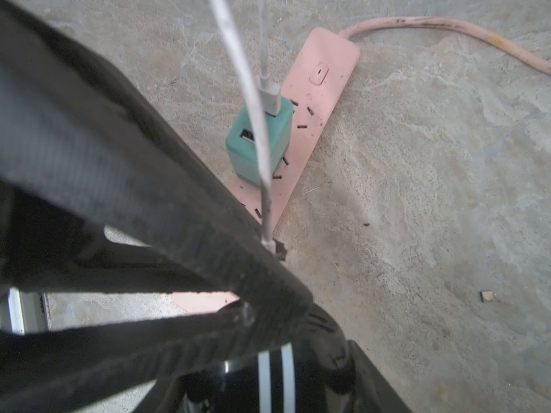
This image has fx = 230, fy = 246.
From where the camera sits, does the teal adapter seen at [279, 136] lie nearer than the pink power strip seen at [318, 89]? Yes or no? Yes
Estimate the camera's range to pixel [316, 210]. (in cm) Its depth is about 20.0 centimetres.
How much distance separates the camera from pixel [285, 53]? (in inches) It's roughly 9.0 inches from the lens.
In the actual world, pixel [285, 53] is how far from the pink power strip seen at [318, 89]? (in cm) Around 6.9 centimetres, point to point.
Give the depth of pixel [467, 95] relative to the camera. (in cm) The camera is 22.5 centimetres from pixel [467, 95].
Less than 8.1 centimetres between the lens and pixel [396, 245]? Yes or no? No
